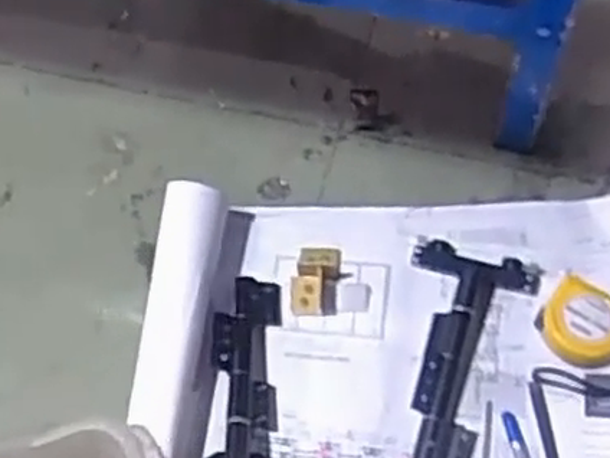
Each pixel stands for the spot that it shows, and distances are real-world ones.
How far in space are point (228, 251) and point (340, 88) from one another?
0.199 m

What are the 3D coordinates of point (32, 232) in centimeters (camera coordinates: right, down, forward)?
(-25.9, 0.3, 91.3)

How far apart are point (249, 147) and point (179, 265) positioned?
156mm

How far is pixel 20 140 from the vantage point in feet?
3.120

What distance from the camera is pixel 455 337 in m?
0.815

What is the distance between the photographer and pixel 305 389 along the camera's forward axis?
825 mm

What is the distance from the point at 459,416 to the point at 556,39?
0.313 metres

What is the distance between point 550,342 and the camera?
0.822 m

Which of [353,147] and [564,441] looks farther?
[353,147]

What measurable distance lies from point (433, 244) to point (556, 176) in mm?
138

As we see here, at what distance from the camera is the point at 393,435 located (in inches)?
31.74

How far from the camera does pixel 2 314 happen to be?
2.888 feet

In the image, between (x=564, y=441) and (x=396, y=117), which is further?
(x=396, y=117)

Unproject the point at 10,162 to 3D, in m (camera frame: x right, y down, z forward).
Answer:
(-0.288, -0.066, 0.943)

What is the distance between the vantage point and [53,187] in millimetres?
931

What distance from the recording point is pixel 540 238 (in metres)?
0.879

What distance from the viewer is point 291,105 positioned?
95.7cm

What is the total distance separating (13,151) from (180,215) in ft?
0.696

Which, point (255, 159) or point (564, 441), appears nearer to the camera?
point (564, 441)

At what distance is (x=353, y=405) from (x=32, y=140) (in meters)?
0.411

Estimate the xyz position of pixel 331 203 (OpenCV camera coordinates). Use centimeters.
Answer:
(2.5, -2.3, 91.3)
